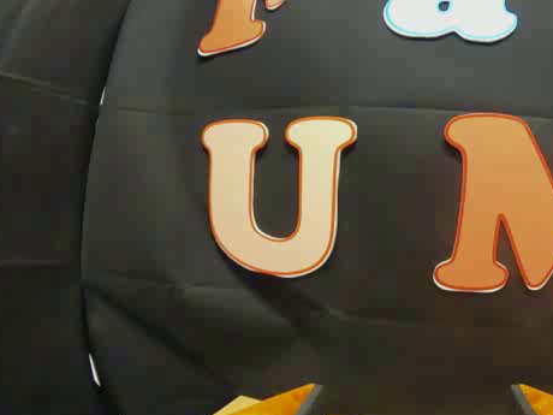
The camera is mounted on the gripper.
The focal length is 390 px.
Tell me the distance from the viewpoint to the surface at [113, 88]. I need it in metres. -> Approximately 0.847 metres.
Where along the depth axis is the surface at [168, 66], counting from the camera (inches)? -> Approximately 31.6 inches.
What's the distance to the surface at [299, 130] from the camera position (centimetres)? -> Approximately 66.0 centimetres.
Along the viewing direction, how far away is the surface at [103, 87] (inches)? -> Approximately 33.8 inches.
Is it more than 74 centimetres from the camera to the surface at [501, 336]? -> No.
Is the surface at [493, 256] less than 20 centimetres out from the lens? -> No.
